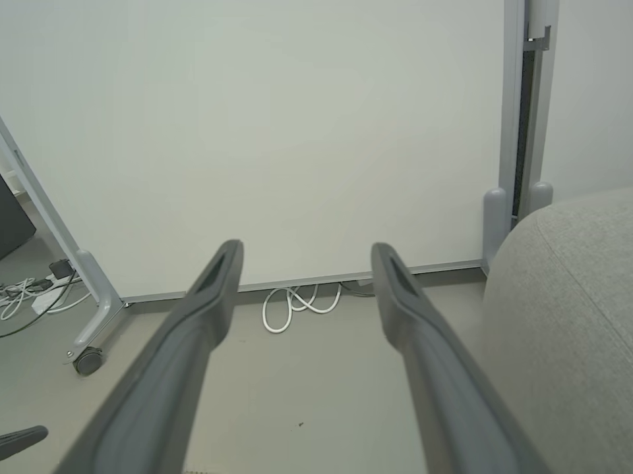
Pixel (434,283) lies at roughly 79.6 centimeters from the camera.
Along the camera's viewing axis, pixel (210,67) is 55.4 centimeters out.
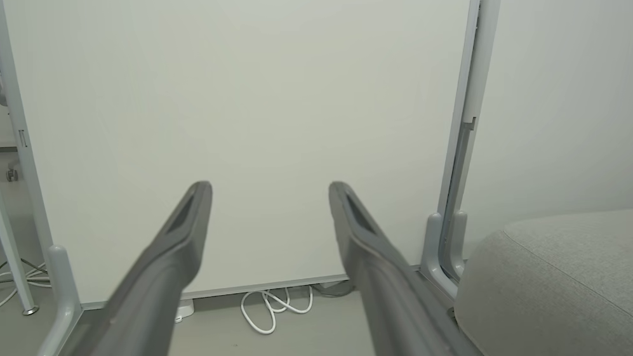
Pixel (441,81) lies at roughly 77.5 centimeters from the camera.
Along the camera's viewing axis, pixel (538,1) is 76.5 centimeters out.
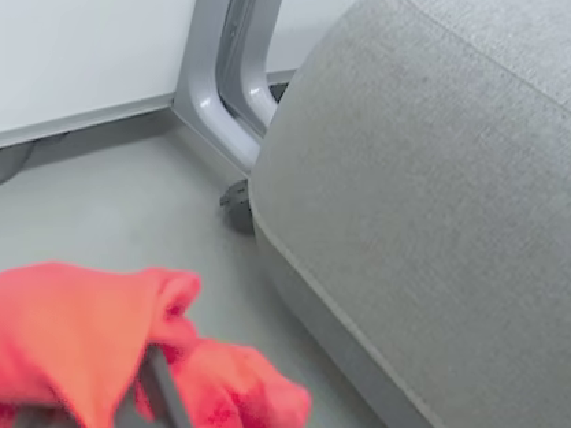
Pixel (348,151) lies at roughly 53.6 centimeters from the camera.
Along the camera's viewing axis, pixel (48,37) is 65.5 centimeters out.
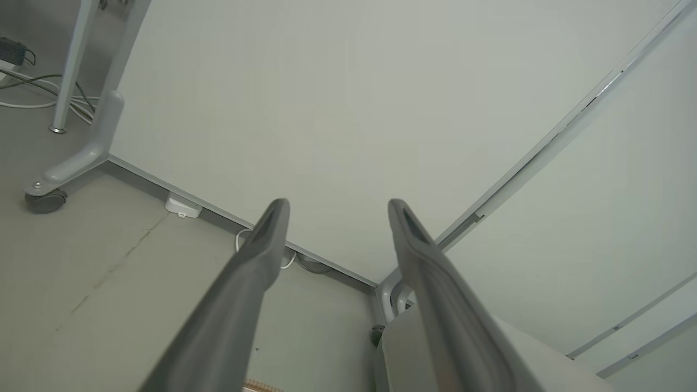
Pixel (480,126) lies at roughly 71.5 centimeters from the camera.
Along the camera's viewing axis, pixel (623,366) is 105.4 centimeters out.
